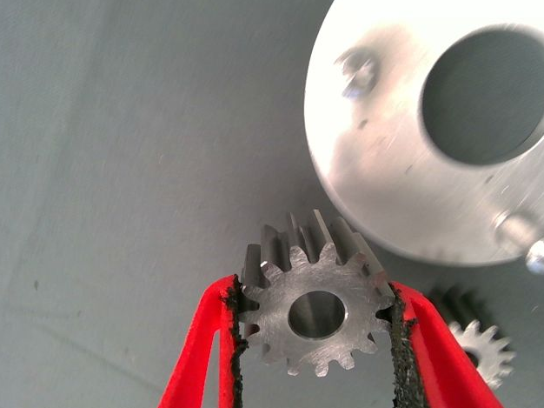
How far is pixel (395, 123) from the silver-grey gear at pixel (312, 310) in centimetres? No need to be exact. Write numbers in words.
Answer:
Eight centimetres.
Say the depth of the silver-grey gear at pixel (312, 310). Answer in centimetres. No need to be exact. Write numbers in words.
Answer:
Nine centimetres.
Checking: how far is pixel (108, 81) from my camera right now in centimetres? No need to be exact. Write numbers in words.
Answer:
Fifteen centimetres.
